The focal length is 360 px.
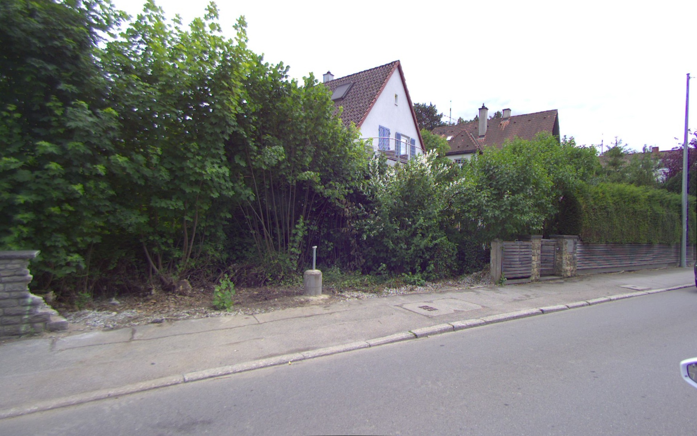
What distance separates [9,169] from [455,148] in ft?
89.3

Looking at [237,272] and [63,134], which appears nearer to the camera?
[63,134]

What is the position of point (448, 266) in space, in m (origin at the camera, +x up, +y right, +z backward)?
(-1.22, 2.66, -9.81)

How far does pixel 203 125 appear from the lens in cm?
682

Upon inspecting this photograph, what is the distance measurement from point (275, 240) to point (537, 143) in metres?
9.10

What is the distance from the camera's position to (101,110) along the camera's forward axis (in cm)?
509

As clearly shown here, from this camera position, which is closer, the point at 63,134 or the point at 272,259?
the point at 63,134

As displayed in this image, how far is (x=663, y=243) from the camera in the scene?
1565 centimetres

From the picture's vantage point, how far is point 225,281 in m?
8.47

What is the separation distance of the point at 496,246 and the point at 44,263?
30.5 ft

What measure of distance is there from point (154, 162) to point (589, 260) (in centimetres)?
1321

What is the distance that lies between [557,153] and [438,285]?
625 cm

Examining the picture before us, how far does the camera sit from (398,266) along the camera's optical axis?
9916 millimetres

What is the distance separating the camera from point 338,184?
8.74 m

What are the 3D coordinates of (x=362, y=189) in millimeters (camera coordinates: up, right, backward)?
(870, 331, -10311)

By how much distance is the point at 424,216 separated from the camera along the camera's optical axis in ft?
30.9

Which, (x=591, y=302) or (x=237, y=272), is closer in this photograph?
(x=591, y=302)

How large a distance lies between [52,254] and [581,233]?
1343 centimetres

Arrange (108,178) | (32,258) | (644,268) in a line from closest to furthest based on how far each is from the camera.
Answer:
(32,258)
(108,178)
(644,268)

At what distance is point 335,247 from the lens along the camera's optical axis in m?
10.9

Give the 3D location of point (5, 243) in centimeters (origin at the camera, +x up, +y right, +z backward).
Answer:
(-30, -460, -476)

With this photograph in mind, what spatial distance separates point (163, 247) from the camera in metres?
7.45

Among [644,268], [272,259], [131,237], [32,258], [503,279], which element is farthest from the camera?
[644,268]
